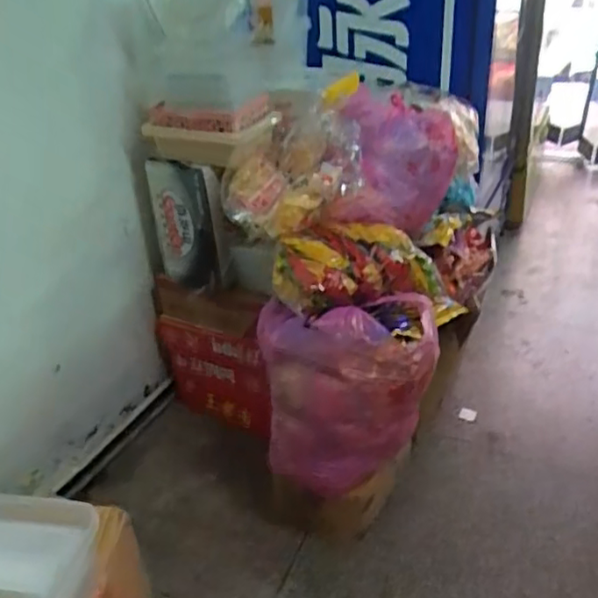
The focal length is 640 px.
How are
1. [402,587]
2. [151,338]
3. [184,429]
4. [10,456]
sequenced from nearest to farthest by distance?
[402,587] < [10,456] < [151,338] < [184,429]

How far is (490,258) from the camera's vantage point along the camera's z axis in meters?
1.626

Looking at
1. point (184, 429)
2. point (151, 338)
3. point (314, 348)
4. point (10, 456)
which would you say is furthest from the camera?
point (184, 429)

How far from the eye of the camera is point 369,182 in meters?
1.295

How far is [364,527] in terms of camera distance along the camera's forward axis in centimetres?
140.6

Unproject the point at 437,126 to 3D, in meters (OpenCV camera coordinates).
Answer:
(0.322, -0.400, 1.476)

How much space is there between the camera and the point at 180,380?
1811mm

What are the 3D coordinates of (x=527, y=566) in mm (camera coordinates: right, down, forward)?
(504, 591, 1404)

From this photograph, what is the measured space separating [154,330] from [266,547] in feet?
2.057

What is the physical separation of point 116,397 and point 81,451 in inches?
6.00

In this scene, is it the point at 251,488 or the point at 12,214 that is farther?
the point at 251,488

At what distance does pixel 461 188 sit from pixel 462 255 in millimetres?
252

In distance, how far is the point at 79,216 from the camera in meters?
1.486

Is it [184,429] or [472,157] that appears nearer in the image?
[472,157]

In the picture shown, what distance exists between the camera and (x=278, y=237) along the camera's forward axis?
1.283 meters

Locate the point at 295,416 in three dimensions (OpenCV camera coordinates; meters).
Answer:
(-0.008, 0.237, 1.279)

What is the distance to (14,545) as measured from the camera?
28.65 inches

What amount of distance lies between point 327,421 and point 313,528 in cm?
43.5

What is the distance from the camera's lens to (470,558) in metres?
1.455

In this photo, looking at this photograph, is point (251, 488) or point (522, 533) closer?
point (522, 533)

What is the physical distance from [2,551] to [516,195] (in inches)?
90.57

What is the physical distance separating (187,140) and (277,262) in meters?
0.338

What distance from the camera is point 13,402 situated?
5.074 ft
